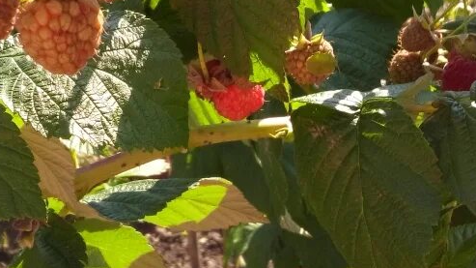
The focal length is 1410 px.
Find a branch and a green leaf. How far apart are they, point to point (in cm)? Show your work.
Branch: pixel (194, 140), depth ≈ 37.0 cm
Green leaf: pixel (374, 196), depth ≈ 34.8 cm
Offset in the image plane ≈ 4.6 cm
Depth offset = 37.0 - 34.8 = 2.2 cm
Total distance = √(offset in the image plane² + depth offset²) = √(4.6² + 2.2²) = 5.1 cm
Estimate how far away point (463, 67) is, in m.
0.399
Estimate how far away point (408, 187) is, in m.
0.346
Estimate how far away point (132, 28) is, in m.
0.347
